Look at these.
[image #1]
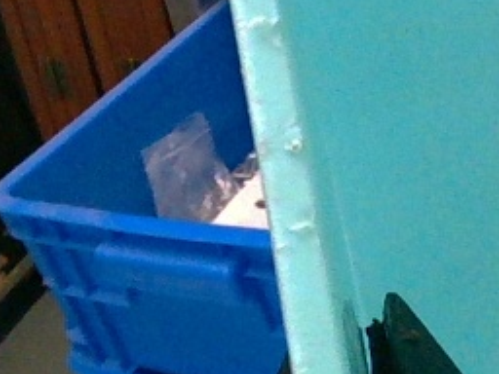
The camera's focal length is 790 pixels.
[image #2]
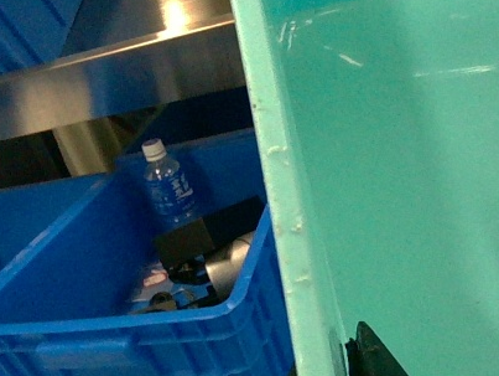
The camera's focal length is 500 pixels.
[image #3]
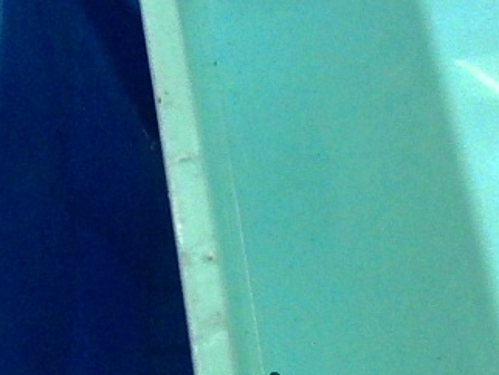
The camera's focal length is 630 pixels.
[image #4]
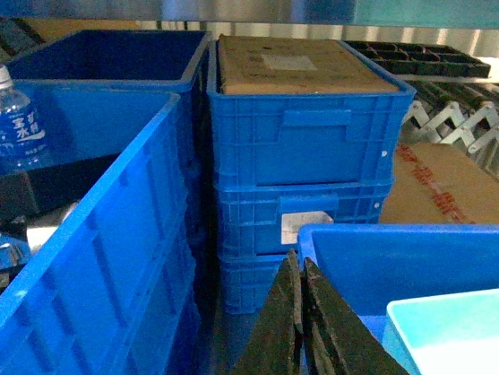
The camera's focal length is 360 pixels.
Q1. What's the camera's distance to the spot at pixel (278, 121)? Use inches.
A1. 22

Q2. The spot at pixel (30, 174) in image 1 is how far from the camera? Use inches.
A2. 23

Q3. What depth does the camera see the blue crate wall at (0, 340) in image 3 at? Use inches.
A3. 7

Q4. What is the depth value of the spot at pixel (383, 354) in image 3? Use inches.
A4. 6

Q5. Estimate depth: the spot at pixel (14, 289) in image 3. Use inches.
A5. 7

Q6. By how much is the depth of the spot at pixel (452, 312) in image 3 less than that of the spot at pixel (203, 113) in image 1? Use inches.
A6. 26

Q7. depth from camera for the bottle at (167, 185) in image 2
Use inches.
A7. 30

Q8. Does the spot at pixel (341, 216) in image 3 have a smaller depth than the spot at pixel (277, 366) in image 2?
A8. Yes

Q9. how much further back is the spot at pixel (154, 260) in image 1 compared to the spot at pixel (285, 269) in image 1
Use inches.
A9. 18

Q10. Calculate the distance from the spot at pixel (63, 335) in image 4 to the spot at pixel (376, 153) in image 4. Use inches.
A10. 20

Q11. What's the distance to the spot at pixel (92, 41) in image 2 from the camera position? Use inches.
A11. 30

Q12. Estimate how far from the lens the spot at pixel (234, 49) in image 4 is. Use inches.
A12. 31

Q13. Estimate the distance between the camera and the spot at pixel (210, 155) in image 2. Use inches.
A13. 33

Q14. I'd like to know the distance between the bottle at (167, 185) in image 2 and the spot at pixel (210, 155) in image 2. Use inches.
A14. 4

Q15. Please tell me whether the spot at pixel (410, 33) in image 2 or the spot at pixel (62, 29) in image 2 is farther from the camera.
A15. spot at pixel (62, 29) in image 2

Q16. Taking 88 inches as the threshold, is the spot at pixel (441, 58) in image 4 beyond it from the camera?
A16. No

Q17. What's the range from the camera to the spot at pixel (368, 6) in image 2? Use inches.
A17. 7

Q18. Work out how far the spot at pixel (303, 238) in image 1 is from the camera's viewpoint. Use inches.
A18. 3

